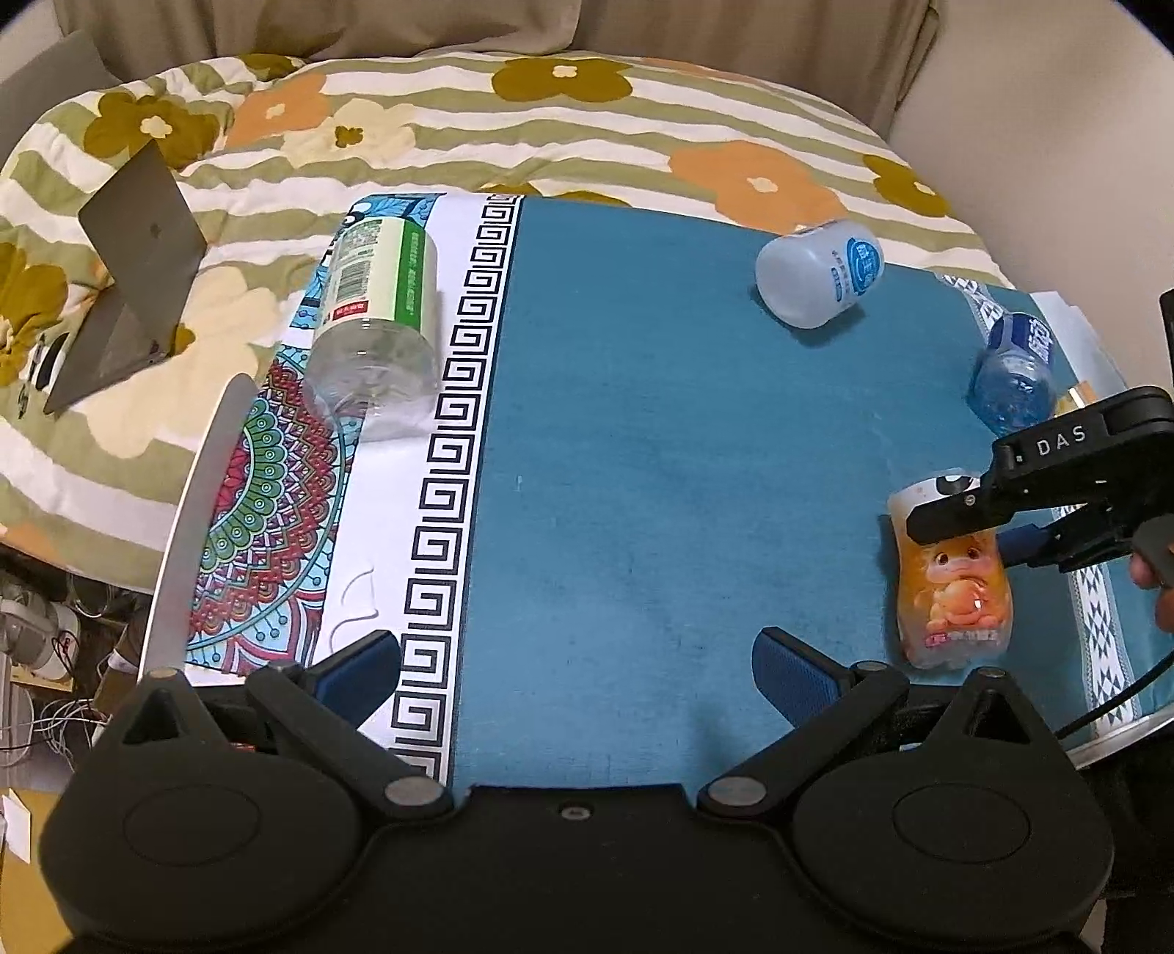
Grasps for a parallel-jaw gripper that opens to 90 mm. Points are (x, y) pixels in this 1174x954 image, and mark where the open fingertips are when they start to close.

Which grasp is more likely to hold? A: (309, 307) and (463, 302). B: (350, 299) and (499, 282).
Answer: A

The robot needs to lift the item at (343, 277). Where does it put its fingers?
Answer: [[310, 321], [459, 311]]

